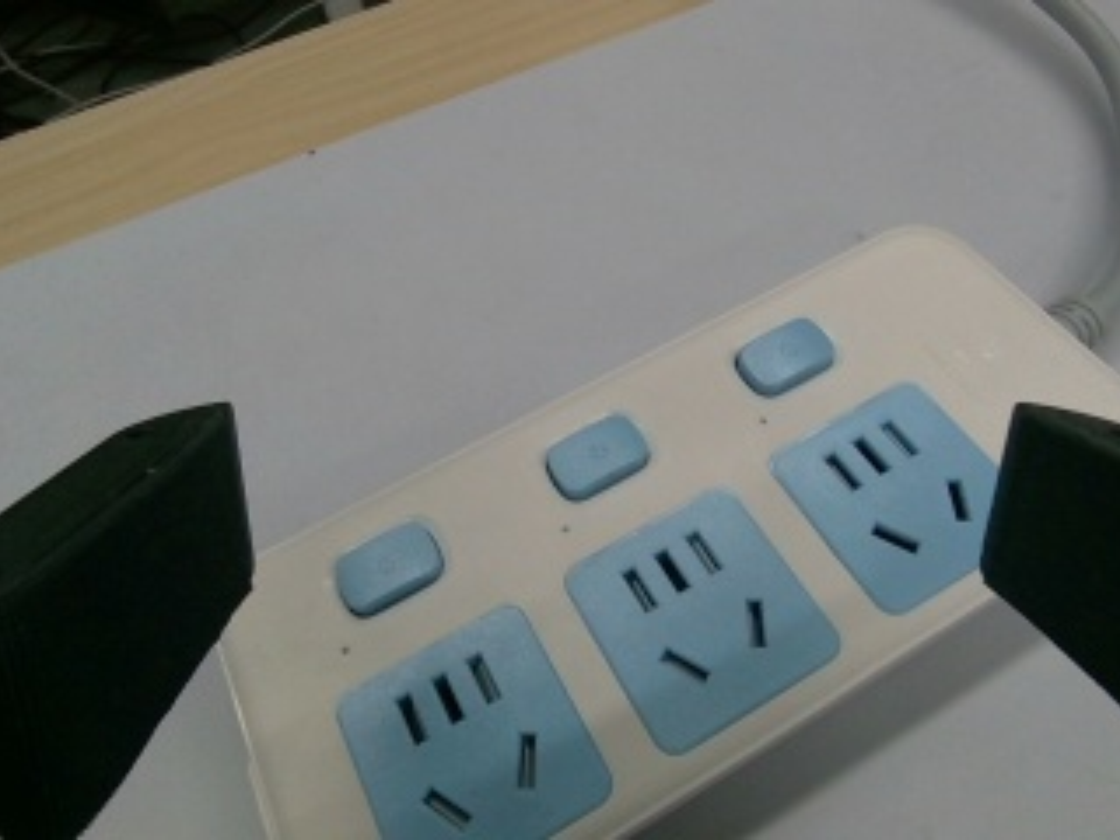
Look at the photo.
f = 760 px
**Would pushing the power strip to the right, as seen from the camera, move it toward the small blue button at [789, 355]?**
yes

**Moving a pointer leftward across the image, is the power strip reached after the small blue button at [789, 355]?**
yes

